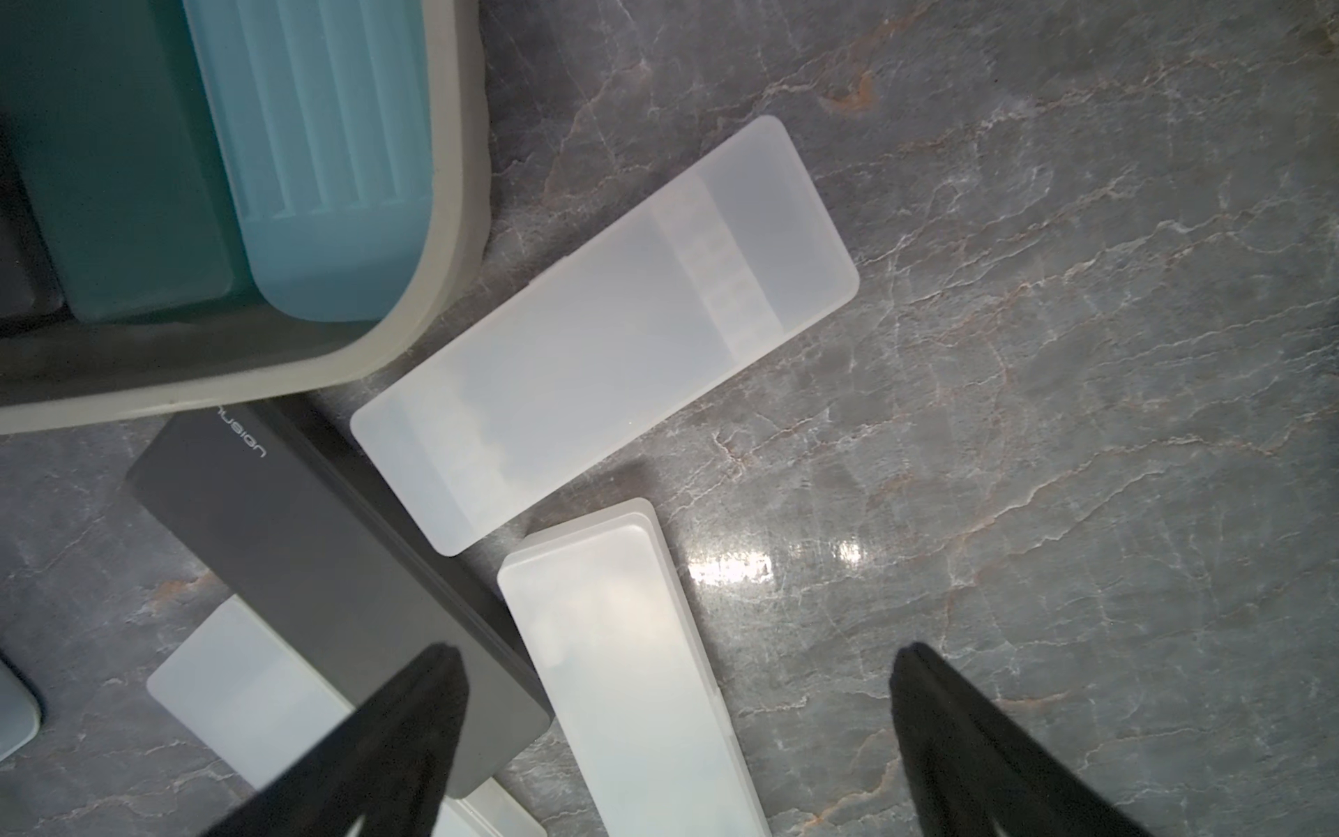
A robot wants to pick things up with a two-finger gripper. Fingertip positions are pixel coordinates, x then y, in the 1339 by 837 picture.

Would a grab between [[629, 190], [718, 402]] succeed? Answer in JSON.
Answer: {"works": true}

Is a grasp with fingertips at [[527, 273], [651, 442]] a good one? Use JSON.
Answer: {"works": true}

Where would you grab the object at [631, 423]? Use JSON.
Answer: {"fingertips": [[539, 249], [659, 447]]}

